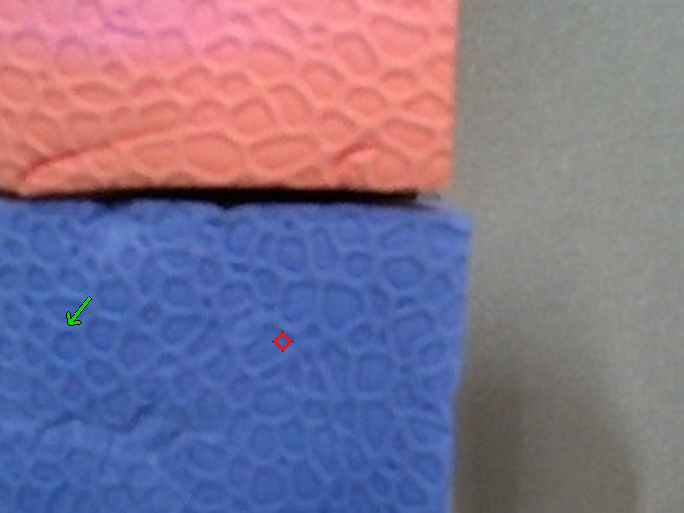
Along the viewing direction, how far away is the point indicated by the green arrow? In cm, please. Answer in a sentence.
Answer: The depth is 9.2 cm.
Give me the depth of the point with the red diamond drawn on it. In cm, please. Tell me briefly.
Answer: Approximately 9.1 cm.
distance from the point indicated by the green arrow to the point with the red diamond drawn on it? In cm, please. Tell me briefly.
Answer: roughly 2.3 cm
